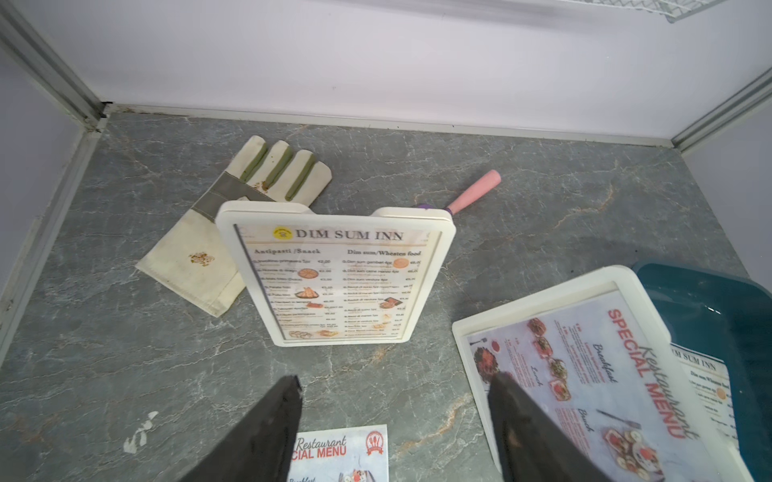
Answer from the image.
<question>From the camera's view, which side of the DIM SUM INN menu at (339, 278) should I push, right or left, to slide it toward the pink handle?</question>
<answer>left</answer>
<question>Would a hand coming straight in from the left edge of the frame pass the DIM SUM INN menu's horizontal position before reaching the pink handle's?</question>
<answer>yes</answer>
<question>If a scanner read this picture from top to bottom, which of the pink handle or the DIM SUM INN menu would get scanned first?</question>
<answer>the pink handle</answer>
<question>With y growing downward, would a filter keeping objects whose y is smaller than the y of the DIM SUM INN menu keep the pink handle?</question>
<answer>yes</answer>
